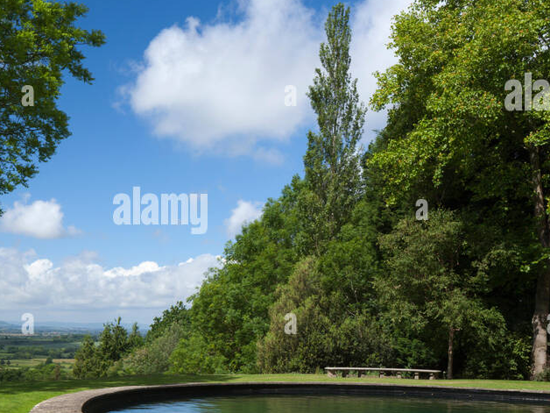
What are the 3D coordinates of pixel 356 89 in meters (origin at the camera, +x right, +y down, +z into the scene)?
(3.94, -5.92, 32.95)

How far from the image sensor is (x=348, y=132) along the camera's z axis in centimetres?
3256

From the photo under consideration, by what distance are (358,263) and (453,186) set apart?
5.31 metres

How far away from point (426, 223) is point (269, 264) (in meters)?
21.7

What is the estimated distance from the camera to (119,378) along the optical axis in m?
17.8

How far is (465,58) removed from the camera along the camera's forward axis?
21490 millimetres

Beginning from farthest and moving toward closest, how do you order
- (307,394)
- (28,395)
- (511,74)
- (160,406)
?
(511,74)
(307,394)
(160,406)
(28,395)

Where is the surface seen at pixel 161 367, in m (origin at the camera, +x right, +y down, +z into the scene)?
(-9.75, 13.93, 50.06)

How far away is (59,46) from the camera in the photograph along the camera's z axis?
14895 mm

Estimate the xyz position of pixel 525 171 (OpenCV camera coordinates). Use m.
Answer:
(8.37, -1.10, 22.86)

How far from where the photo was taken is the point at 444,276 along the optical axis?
22.8m

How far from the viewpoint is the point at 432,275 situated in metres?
22.7

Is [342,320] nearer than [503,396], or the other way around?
[503,396]

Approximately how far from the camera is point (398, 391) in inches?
706

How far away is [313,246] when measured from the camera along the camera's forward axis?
31.8m

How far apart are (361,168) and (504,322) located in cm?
1185

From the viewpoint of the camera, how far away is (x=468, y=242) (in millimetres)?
23176

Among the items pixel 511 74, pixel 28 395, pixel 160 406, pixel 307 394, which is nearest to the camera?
pixel 28 395

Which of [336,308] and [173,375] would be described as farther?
[336,308]

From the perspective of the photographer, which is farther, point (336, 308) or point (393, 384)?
point (336, 308)

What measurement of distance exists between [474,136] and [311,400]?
34.7 ft

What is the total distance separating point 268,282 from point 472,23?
24.9m

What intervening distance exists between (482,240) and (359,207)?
8562 millimetres
